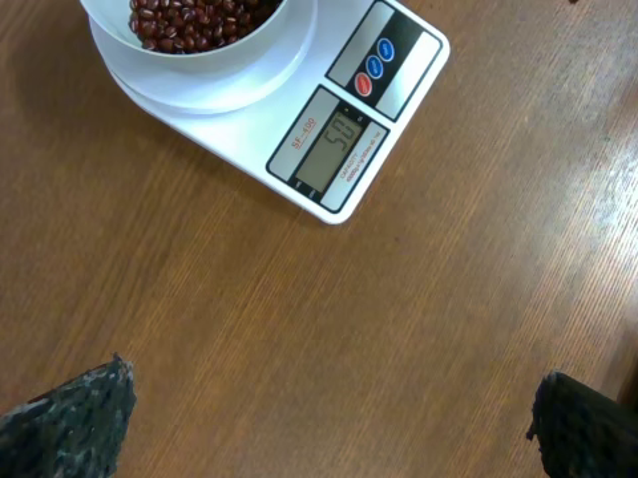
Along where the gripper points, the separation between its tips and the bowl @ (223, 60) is 177 mm.
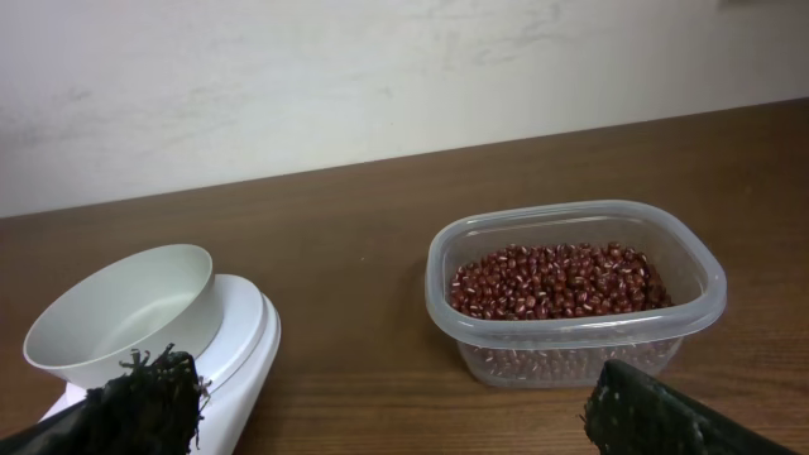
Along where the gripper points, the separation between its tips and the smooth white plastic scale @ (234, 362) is 141 mm.
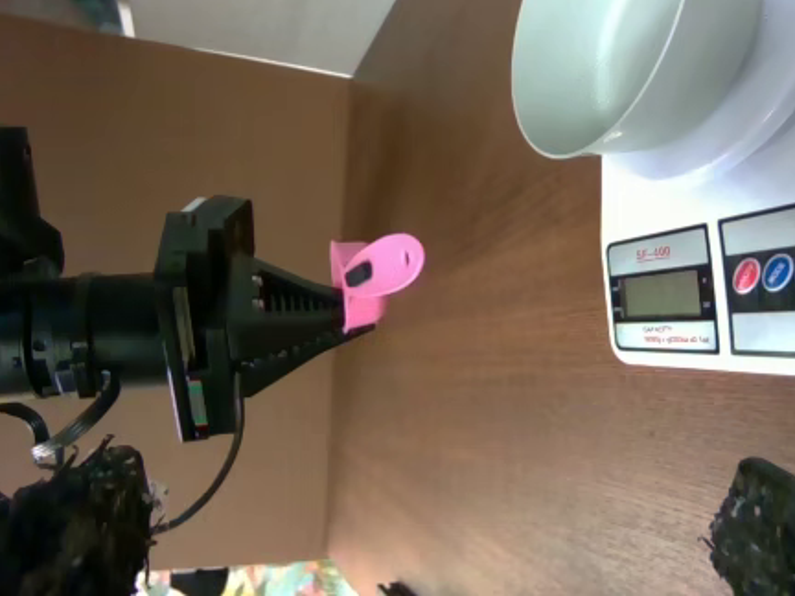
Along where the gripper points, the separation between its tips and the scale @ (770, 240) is 138 mm.
